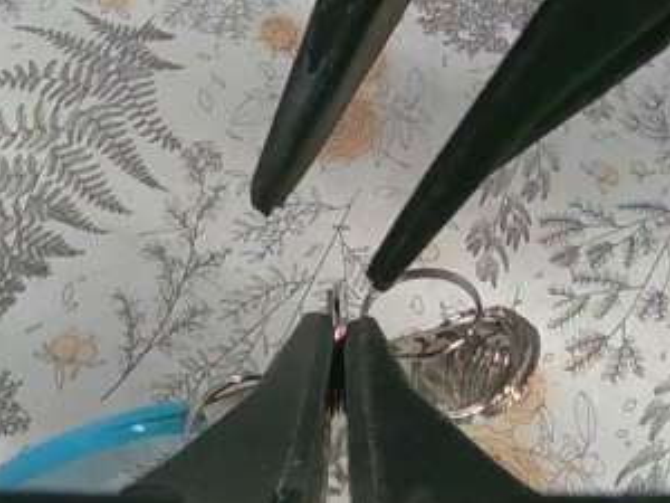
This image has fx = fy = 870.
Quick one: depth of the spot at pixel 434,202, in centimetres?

13.1

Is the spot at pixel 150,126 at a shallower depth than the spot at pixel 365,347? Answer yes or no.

No

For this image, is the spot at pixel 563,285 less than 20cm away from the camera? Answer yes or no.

No

